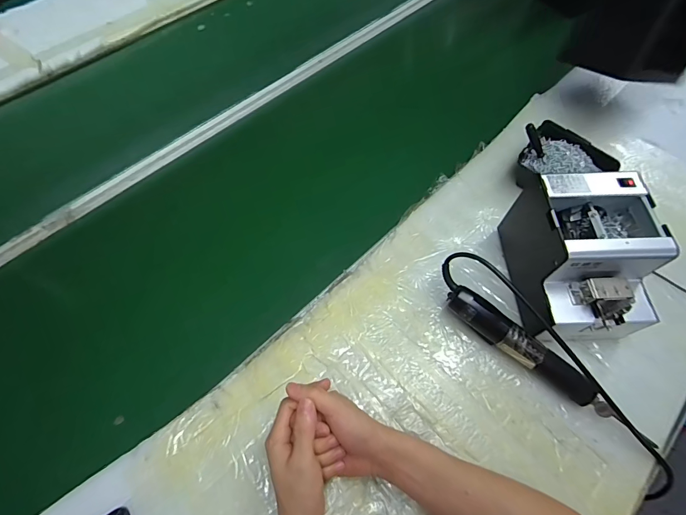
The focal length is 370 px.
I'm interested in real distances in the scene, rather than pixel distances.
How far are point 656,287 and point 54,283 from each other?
93.8 centimetres

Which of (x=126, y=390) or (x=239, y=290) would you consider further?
(x=239, y=290)

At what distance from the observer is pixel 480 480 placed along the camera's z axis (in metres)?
0.39

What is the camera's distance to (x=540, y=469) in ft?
1.46

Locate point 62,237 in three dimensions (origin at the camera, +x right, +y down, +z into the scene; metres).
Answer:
(-0.484, -0.034, 0.624)

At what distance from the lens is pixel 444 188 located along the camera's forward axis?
0.65 meters

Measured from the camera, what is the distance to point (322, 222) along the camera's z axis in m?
0.80

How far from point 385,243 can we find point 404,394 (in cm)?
22.7

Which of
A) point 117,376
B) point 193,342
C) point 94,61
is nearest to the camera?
point 117,376

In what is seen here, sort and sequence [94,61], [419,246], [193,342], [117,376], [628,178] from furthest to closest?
[94,61]
[193,342]
[117,376]
[419,246]
[628,178]

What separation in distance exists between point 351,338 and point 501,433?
215 millimetres

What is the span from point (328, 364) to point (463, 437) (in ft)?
0.61

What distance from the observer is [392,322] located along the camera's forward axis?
1.733 ft

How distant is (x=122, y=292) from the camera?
686 millimetres

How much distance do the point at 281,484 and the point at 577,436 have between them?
1.169 feet

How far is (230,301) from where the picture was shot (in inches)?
31.46

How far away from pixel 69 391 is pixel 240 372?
1.097 ft

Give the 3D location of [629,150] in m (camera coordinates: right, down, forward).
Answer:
(0.536, -0.201, 0.700)

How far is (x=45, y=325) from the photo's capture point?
593mm

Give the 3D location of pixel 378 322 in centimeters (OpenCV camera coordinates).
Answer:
(5.1, 9.2, 52.9)

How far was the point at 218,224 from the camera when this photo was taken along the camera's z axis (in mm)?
785

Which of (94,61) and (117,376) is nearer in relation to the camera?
(117,376)

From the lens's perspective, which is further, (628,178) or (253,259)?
(253,259)
